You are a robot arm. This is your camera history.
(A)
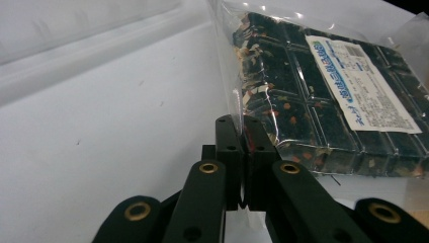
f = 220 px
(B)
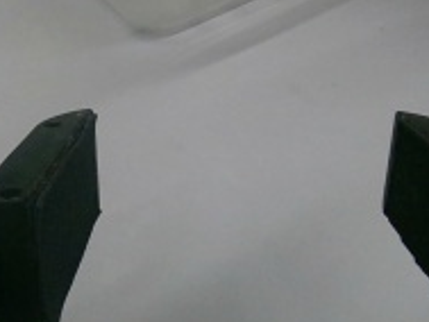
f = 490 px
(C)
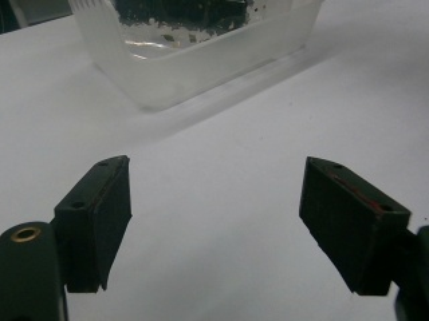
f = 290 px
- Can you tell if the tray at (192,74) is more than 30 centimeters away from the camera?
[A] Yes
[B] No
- [B] No
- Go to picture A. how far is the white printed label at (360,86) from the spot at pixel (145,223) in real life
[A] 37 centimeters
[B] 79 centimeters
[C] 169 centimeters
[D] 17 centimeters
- [D] 17 centimeters
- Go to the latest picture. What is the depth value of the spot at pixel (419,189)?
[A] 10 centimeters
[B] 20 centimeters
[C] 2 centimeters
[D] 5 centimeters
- [B] 20 centimeters
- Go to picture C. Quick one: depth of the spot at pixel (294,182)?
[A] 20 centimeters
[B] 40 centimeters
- [A] 20 centimeters
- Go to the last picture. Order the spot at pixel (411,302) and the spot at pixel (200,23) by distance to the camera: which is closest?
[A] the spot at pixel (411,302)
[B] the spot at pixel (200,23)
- [A] the spot at pixel (411,302)
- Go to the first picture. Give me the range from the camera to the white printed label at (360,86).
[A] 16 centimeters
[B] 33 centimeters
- [A] 16 centimeters
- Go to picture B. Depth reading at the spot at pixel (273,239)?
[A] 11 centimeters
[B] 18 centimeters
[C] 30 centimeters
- [B] 18 centimeters
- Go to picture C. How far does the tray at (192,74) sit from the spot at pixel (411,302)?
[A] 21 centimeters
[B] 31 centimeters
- [A] 21 centimeters
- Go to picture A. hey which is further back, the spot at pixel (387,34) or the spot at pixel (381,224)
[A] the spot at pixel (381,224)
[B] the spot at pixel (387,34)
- [B] the spot at pixel (387,34)
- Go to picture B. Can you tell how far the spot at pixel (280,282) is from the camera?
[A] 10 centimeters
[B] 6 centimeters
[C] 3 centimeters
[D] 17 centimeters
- [D] 17 centimeters
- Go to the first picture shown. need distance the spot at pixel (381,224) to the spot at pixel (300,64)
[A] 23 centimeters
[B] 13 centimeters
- [B] 13 centimeters
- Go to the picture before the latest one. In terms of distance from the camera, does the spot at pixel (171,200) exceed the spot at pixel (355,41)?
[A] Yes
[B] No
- [B] No
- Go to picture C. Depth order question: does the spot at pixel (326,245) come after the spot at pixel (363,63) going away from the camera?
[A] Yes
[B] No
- [B] No
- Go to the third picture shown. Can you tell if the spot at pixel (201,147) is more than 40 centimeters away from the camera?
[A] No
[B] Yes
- [A] No
